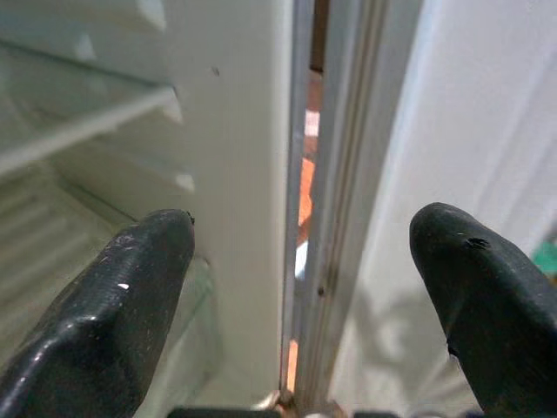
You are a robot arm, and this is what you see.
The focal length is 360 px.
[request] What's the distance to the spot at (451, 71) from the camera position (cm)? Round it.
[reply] 17 cm
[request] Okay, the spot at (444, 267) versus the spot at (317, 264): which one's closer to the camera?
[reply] the spot at (444, 267)
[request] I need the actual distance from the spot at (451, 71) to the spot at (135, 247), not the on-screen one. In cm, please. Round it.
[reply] 17 cm
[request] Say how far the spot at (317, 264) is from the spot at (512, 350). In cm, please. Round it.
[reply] 25 cm
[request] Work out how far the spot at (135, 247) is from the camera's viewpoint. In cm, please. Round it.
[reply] 7 cm
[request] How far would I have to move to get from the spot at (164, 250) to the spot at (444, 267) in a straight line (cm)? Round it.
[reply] 6 cm
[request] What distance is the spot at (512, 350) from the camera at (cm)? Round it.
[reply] 6 cm
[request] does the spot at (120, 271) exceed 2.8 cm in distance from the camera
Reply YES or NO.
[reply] YES
